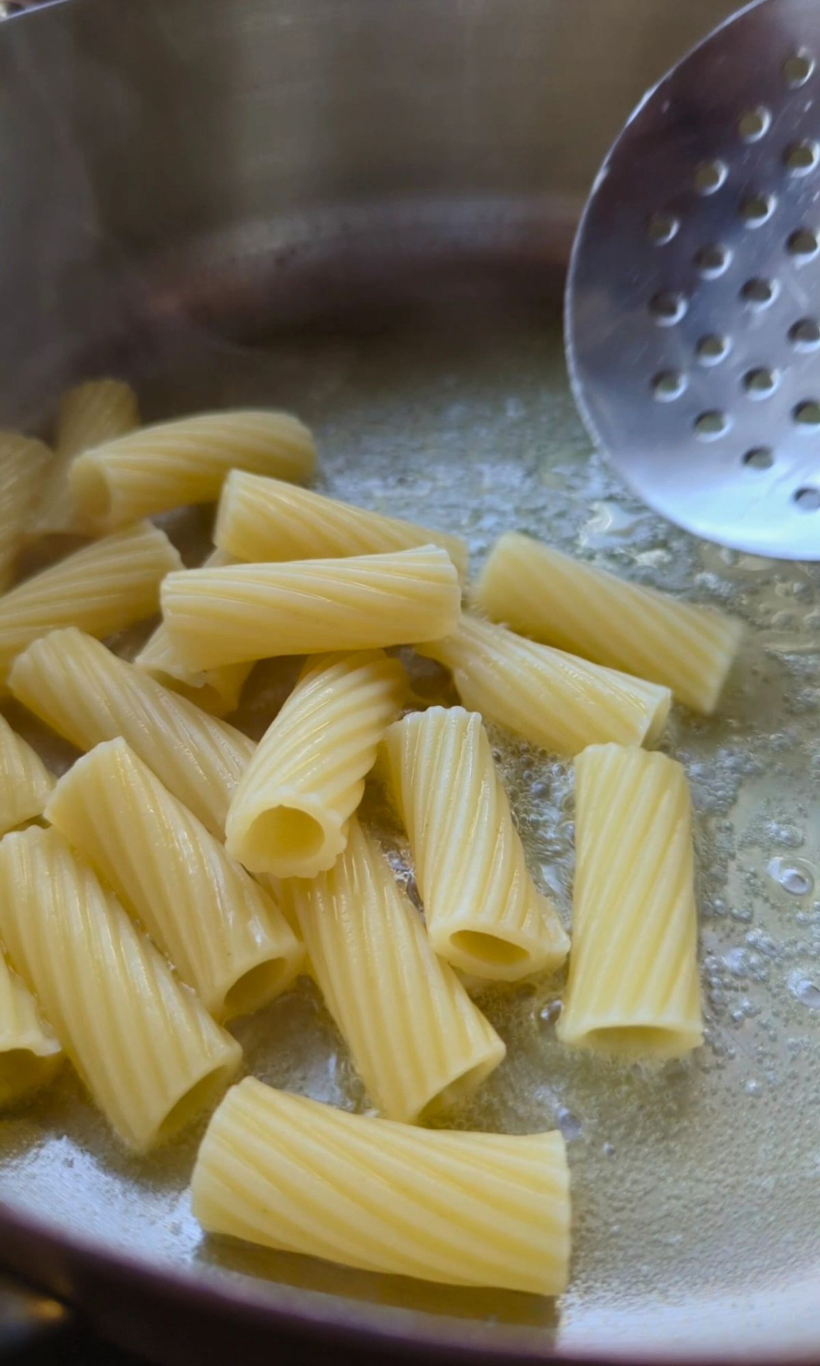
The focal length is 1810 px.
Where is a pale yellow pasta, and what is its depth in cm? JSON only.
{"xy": [385, 1191], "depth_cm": 22.1}
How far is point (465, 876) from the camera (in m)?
0.247
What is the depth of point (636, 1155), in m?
0.241
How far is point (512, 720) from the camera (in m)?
0.283
